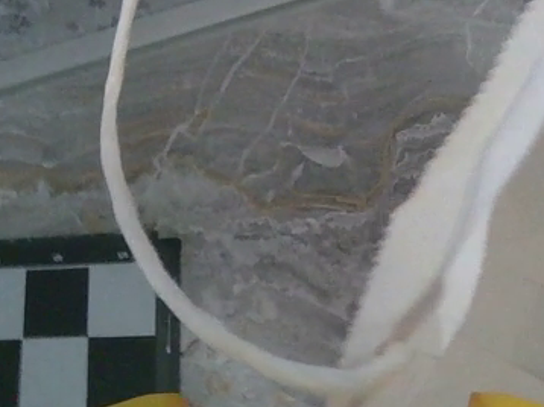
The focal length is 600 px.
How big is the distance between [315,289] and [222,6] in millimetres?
203

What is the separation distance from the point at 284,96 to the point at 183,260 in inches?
4.91

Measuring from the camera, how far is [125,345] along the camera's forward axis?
13.42 inches

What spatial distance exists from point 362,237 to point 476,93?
0.381 ft

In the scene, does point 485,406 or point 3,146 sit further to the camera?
point 3,146

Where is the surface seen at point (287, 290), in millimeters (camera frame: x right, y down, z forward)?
(10, 54, 369)

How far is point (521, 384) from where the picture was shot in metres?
0.333

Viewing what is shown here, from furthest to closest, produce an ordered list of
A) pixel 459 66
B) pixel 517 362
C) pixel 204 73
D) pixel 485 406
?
pixel 204 73 → pixel 459 66 → pixel 517 362 → pixel 485 406

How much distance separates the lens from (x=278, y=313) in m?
0.367

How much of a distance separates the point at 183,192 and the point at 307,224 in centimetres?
8.5

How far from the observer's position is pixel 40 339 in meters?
0.351

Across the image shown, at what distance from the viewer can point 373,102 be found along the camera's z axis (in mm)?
379

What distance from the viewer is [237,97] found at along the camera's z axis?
398mm

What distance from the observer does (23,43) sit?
438mm

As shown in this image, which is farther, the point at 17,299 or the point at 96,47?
the point at 96,47

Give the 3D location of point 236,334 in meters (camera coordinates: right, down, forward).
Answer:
(-0.021, 0.080, 0.364)

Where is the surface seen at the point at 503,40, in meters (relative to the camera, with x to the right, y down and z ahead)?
(0.148, -0.104, 0.370)

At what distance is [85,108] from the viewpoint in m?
0.420

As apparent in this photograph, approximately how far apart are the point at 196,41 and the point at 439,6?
0.540ft

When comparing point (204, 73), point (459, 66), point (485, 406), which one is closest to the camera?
point (485, 406)

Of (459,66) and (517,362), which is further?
(459,66)

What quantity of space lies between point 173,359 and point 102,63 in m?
0.211

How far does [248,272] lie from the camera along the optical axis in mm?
376
